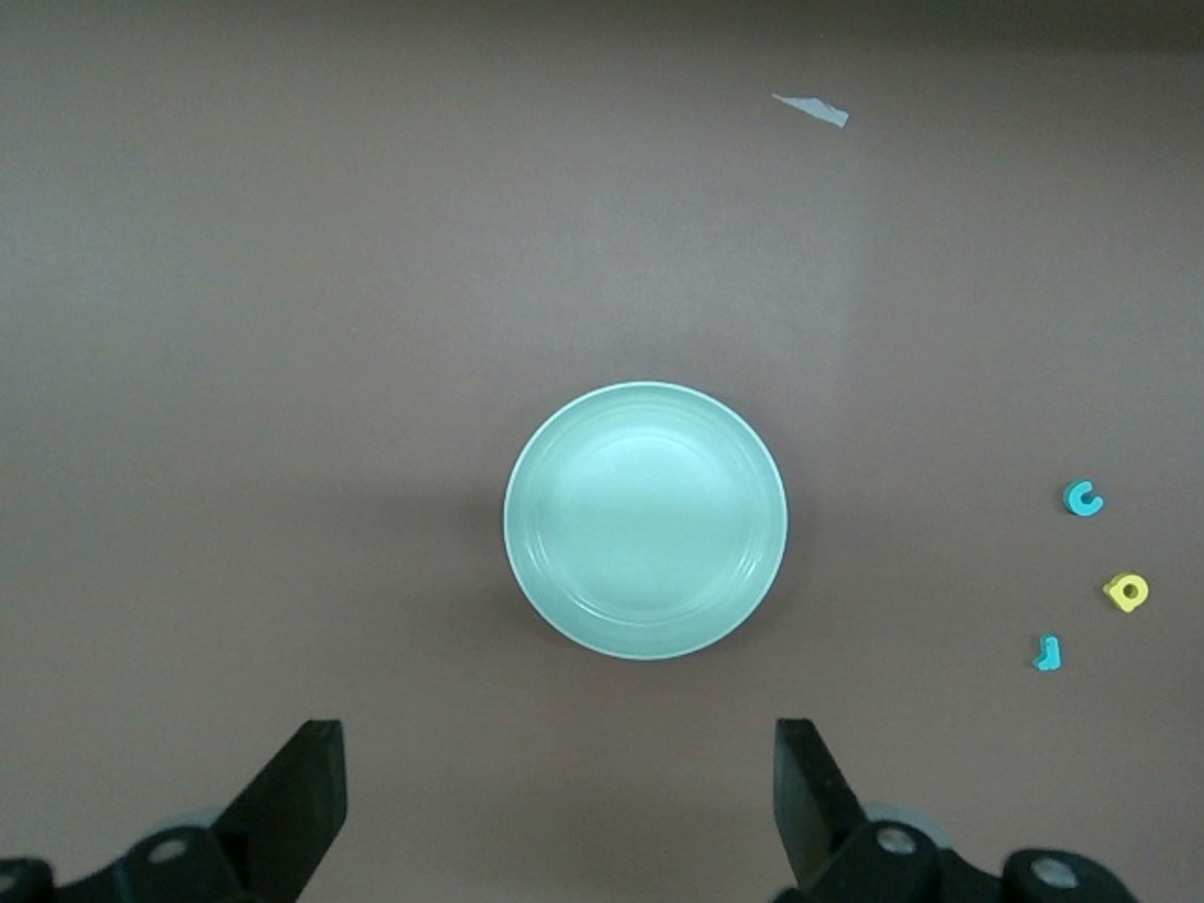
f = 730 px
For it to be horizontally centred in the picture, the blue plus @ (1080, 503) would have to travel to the left.
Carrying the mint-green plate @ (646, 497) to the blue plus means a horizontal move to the right in the frame.
